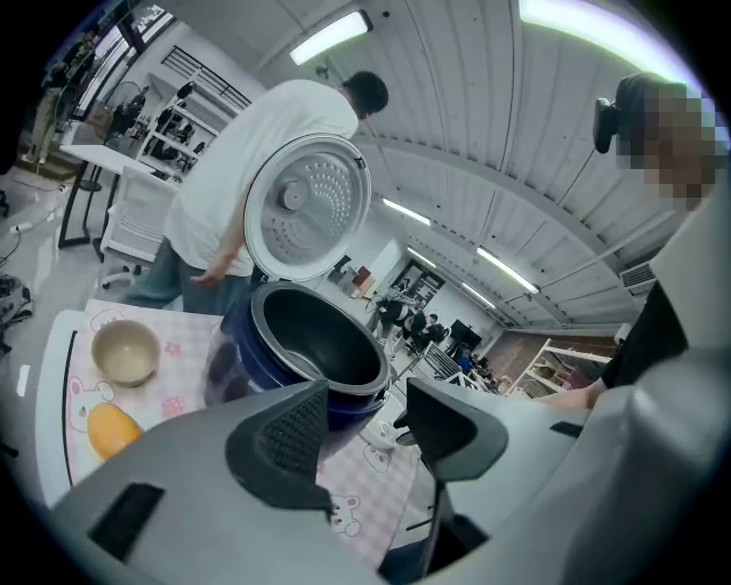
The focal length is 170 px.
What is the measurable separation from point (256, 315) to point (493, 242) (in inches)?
146.78

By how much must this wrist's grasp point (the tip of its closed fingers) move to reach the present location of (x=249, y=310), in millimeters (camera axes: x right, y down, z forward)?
(-144, -37, 74)

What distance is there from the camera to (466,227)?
2.986 m

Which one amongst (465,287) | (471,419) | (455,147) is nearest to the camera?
(471,419)

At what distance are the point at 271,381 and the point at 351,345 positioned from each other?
0.229 metres

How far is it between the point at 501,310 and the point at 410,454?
515.5 cm

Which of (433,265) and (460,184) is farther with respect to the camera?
(433,265)

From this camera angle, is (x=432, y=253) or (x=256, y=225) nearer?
(x=256, y=225)

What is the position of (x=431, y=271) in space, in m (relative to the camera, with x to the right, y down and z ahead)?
(1.784, -0.662, 4.418)

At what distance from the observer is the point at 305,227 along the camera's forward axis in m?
0.289

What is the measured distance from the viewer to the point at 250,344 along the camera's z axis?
0.496 ft

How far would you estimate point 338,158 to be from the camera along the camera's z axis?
23.6 centimetres

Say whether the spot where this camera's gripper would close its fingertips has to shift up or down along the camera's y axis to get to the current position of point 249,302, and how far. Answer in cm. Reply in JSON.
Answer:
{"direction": "up", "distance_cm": 4.6}

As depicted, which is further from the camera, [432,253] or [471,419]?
[432,253]

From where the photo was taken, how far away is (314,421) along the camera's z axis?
0.249 ft

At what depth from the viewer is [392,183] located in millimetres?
3214

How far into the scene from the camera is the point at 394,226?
4.322 metres

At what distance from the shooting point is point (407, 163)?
242.9 centimetres

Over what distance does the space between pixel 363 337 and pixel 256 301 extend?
0.217 metres

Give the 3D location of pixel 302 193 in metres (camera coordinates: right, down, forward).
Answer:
(-0.094, -0.155, 0.231)

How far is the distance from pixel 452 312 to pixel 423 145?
391.5 cm

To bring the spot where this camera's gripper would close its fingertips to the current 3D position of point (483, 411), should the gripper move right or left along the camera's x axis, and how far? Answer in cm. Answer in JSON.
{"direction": "right", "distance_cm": 3.2}

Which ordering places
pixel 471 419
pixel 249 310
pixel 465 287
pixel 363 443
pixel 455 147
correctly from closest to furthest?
pixel 471 419 → pixel 249 310 → pixel 363 443 → pixel 455 147 → pixel 465 287

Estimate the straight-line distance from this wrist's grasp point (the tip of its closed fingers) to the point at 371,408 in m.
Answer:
0.108

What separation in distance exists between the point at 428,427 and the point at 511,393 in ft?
10.092

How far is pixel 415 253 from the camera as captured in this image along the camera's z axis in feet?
14.878

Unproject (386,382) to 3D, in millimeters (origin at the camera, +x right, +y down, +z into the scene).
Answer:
(32, 124, 233)
